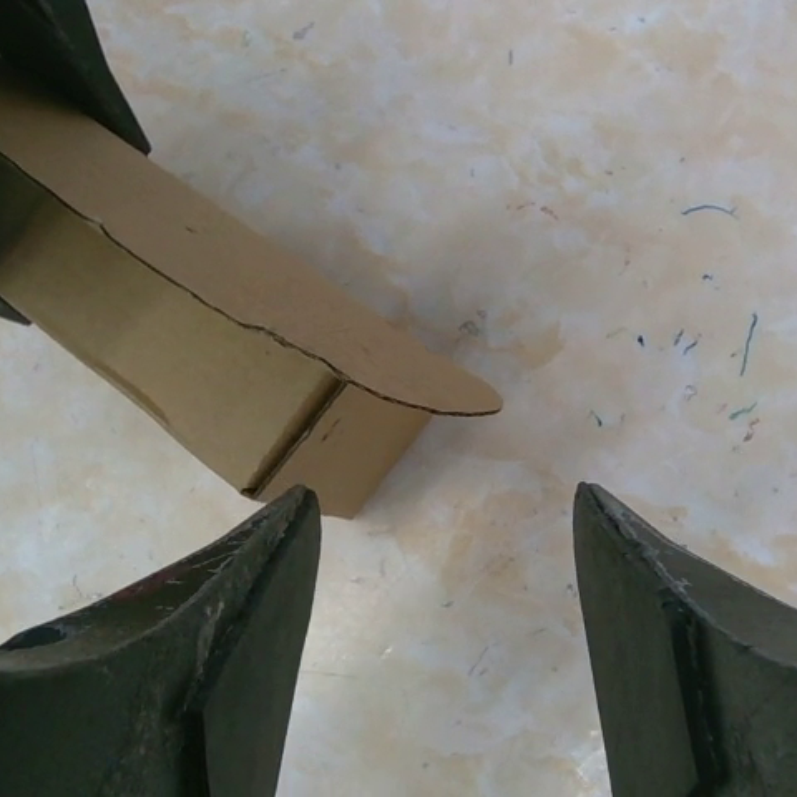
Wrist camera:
> Give me the side offset to the cardboard at 281,381, measured from the fingertips. [inches]
1.6 inches left.
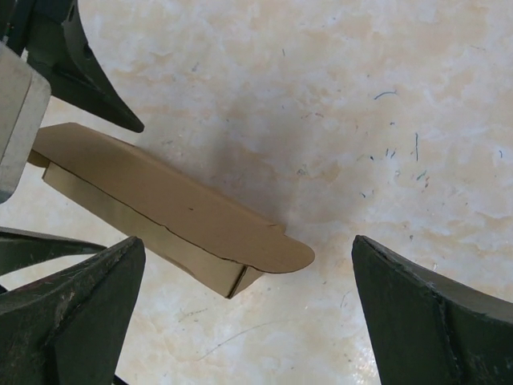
> Give me the side offset to the cardboard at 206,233, measured from the fingertips. [inches]
1.0 inches left.
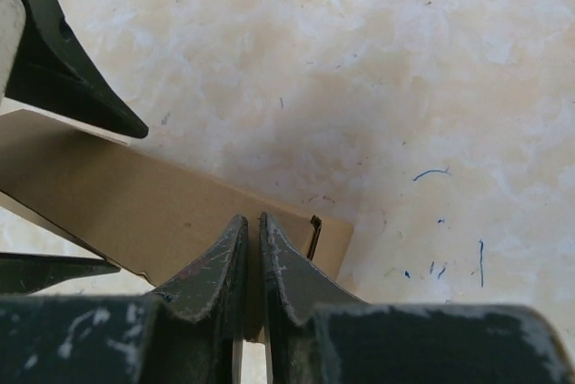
> Give me the side offset to the cardboard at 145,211, measured from the fingertips. [inches]
1.8 inches left.
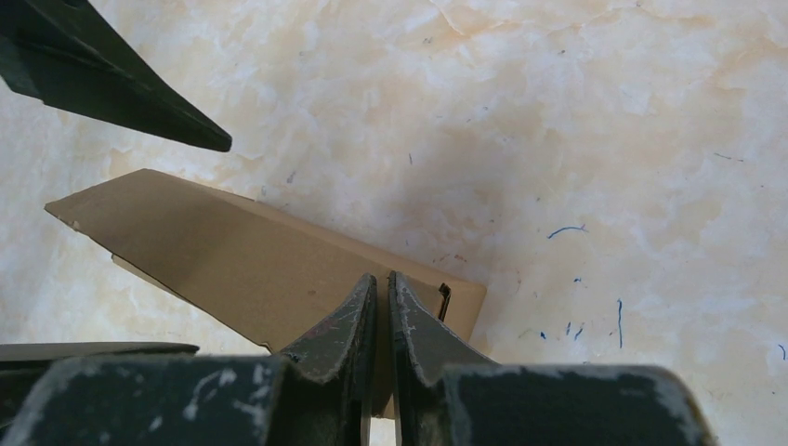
> Give me the side offset to the cardboard at 256,265, measured from the fingertips. [inches]
2.1 inches left.
